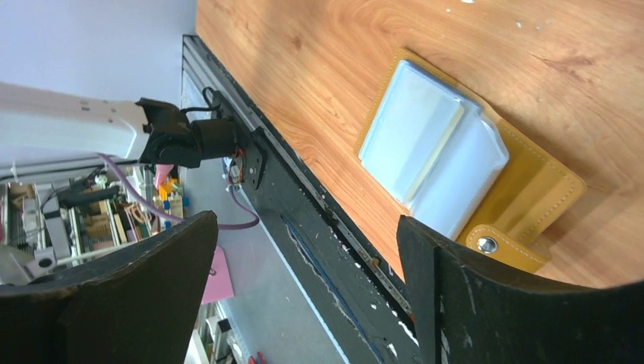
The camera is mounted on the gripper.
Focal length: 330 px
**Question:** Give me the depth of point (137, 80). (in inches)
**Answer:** 27.0 in

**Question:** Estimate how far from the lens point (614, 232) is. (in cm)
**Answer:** 16.5 cm

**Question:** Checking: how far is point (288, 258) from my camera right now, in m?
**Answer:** 0.460 m

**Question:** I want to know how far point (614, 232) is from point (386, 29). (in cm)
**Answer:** 20.1 cm

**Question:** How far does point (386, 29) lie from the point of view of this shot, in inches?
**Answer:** 10.2 in

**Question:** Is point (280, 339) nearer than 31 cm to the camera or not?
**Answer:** no

